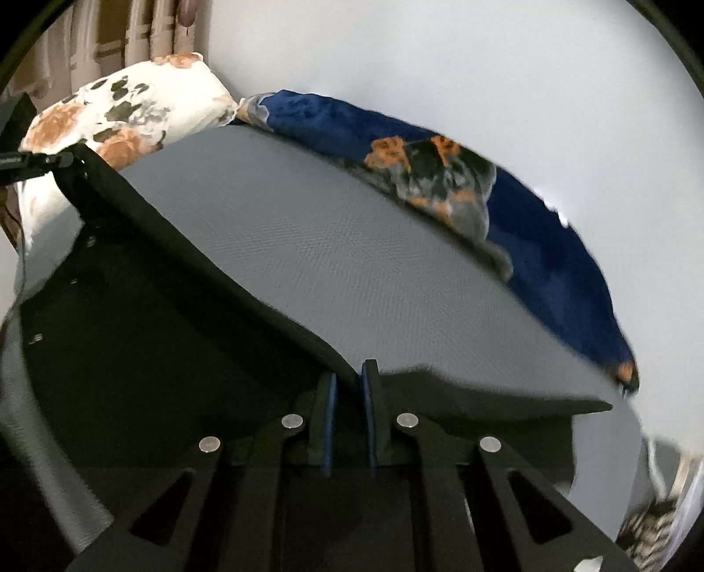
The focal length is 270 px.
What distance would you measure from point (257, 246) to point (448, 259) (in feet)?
0.855

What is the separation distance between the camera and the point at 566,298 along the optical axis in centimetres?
29.9

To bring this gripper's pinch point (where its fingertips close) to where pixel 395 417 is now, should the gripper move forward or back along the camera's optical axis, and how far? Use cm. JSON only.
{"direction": "back", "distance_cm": 4.8}

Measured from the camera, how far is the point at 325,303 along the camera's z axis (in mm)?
293

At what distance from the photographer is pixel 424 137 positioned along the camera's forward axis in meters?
0.346

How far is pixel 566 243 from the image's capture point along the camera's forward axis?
0.291 meters

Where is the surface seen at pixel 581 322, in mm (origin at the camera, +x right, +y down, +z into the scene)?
(346, 36, 297)

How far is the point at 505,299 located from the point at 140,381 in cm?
43.1

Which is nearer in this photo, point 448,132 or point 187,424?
point 187,424

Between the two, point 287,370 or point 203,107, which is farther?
point 203,107

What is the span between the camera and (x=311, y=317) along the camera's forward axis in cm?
28.1

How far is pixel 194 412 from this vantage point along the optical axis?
0.153m

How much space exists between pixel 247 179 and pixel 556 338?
554 mm

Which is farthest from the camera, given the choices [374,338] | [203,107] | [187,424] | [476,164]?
[203,107]

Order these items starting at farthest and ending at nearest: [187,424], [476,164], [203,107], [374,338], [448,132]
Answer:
[203,107] → [448,132] → [476,164] → [374,338] → [187,424]

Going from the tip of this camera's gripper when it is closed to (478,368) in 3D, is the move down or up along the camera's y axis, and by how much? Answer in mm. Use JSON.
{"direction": "down", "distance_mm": 45}

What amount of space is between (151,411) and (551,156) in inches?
21.39

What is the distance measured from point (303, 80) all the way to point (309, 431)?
0.674 metres

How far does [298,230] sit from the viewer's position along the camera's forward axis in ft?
1.136

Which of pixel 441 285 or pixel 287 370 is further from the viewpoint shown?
pixel 441 285

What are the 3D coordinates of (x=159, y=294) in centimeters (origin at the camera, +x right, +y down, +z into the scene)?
(-16.6, -0.4, 19.3)

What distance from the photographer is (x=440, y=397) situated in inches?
7.46

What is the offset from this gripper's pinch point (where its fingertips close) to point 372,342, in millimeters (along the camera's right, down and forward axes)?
(21, 8, 149)

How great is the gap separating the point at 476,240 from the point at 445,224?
5.7 cm

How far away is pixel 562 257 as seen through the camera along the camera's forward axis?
0.293m

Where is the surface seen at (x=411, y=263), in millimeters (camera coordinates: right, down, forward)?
(80, -47, 351)

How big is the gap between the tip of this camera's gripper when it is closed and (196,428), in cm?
12.0
